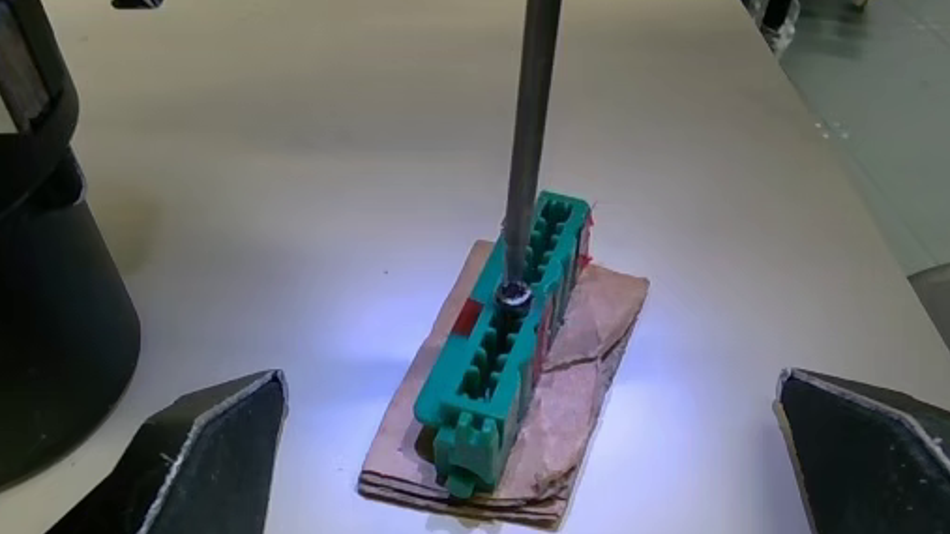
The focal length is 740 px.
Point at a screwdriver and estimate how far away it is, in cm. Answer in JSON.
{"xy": [518, 295], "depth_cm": 9.5}
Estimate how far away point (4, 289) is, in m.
0.082
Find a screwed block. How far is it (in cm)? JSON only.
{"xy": [475, 396], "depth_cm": 9.2}
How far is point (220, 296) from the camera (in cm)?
11.9
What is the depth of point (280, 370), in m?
0.108
